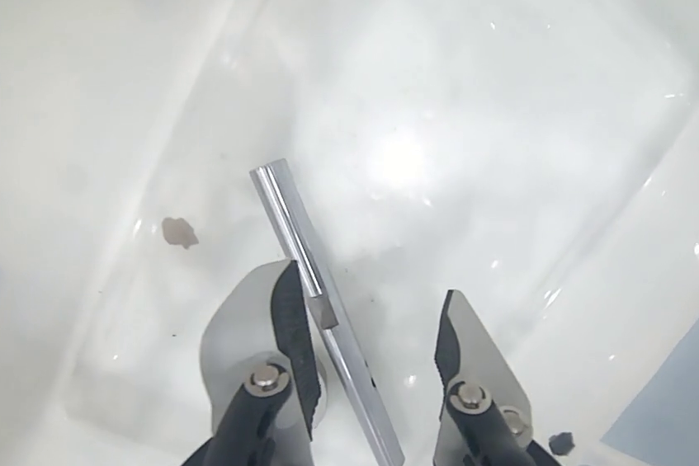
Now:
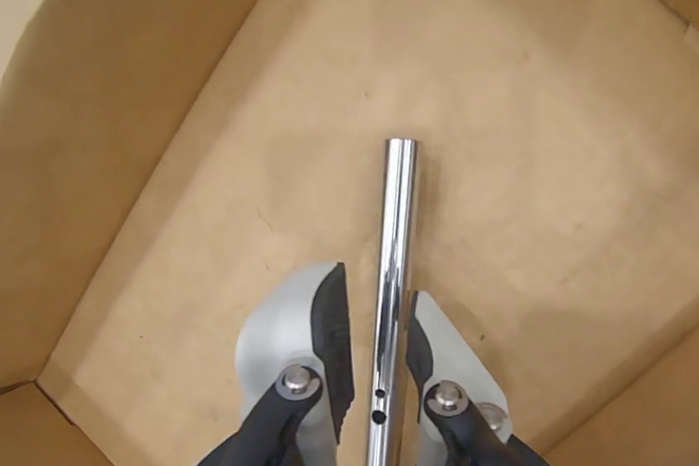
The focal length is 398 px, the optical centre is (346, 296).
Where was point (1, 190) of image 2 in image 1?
out of view
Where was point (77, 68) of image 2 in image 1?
out of view
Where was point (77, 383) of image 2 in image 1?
out of view
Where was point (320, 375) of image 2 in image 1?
on the gripper
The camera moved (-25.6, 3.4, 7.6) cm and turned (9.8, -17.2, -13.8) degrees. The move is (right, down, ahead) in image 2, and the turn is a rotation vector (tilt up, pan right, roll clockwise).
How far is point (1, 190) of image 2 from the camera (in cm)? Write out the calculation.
Same point in image 1: out of view, so can't triangulate
Estimated depth ≈ 13.3 cm
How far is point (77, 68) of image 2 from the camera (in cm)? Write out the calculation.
Same point in image 1: out of view, so can't triangulate
Estimated depth ≈ 12.5 cm
